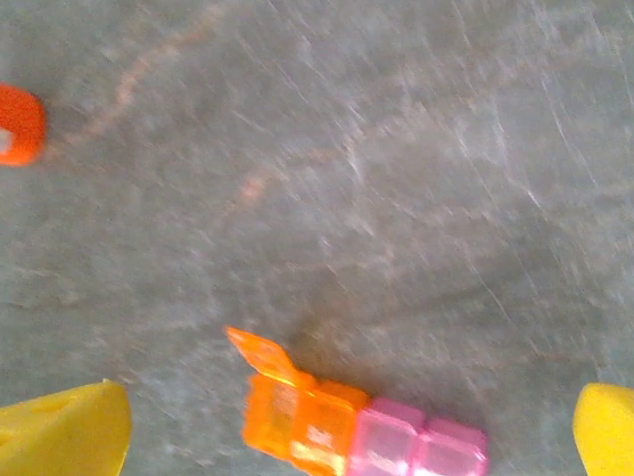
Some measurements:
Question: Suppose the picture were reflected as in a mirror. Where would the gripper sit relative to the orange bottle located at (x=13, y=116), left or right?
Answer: left

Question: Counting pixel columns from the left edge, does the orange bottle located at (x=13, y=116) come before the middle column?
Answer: yes

